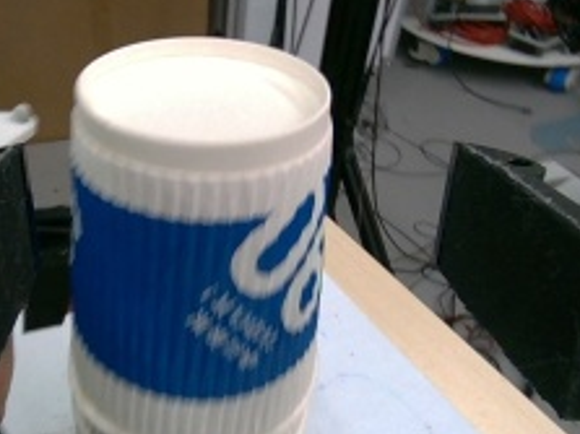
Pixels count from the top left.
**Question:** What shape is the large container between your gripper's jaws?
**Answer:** Cylindrical.

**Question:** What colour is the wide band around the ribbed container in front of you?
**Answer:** Blue.

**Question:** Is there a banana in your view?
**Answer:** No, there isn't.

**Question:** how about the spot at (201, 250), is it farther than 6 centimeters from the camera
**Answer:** yes

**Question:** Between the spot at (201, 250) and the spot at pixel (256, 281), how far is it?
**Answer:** 1.5 centimeters

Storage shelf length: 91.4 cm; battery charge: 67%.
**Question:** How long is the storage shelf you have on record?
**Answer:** 91.4 cm.

